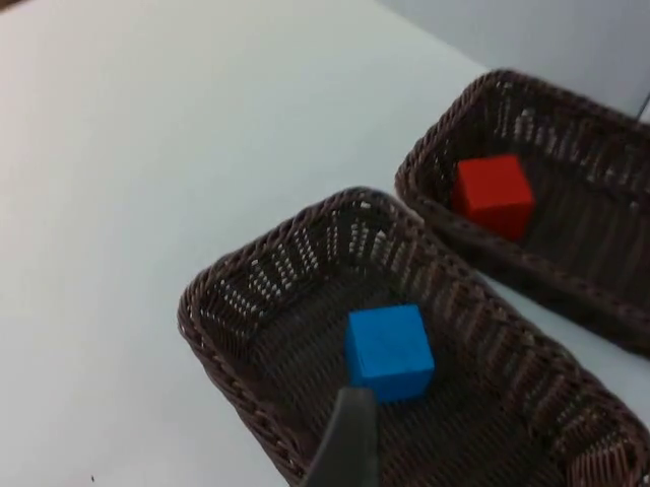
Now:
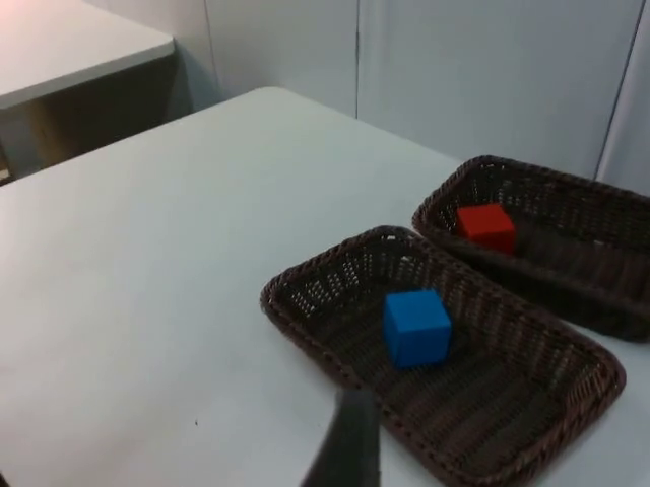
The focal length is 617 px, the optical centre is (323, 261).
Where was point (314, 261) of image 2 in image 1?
[257, 245]
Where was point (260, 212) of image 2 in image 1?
[198, 129]
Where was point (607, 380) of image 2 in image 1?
[637, 473]
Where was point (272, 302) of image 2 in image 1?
[193, 318]
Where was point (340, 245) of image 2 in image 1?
[295, 218]
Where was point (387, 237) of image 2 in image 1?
[360, 204]
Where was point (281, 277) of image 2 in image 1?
[210, 273]
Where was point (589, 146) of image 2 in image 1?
[646, 66]
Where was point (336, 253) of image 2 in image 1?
[289, 231]
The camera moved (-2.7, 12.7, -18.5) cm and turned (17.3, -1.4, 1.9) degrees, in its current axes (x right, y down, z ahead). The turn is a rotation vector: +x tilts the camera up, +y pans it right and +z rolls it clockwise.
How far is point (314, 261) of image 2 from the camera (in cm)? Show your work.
In image 1: (257, 245)
Lens distortion: small
Corrected for the turn = (257, 245) rotated by (-17.3, 1.4, -1.9) degrees = (273, 438)
Parallax in y = 438 − 261 = 177 px
Pixels from centre = 438 − 261 = 177 px
Depth = (focal length × move down − pixels from centre × move ahead) / parallax = (617 × 12.7 − 177 × (-18.5)) / 177 = (7835.9 − (-3274.5)) / 177 = 11110.4 / 177 = 62.8 cm
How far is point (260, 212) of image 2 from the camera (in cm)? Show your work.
In image 1: (198, 129)
Lens distortion: small
Corrected for the turn = (198, 129) rotated by (-17.3, 1.4, -1.9) degrees = (215, 321)
Parallax in y = 321 − 212 = 109 px
Pixels from centre = 321 − 261 = 60 px
Depth = (focal length × move down − pixels from centre × move ahead) / parallax = (617 × 12.7 − 60 × (-18.5)) / 109 = (7835.9 − (-1110)) / 109 = 8945.9 / 109 = 82.1 cm
